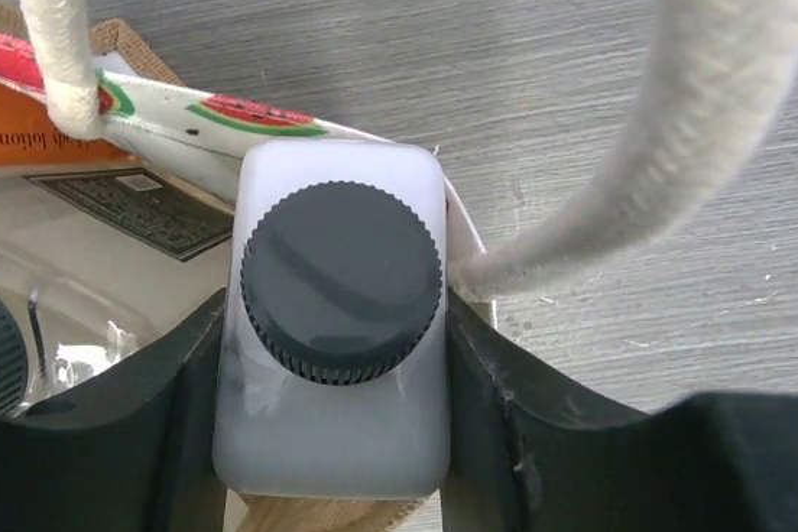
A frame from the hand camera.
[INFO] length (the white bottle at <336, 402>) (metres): 0.073
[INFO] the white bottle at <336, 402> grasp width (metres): 0.044
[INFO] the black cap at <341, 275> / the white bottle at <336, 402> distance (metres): 0.025
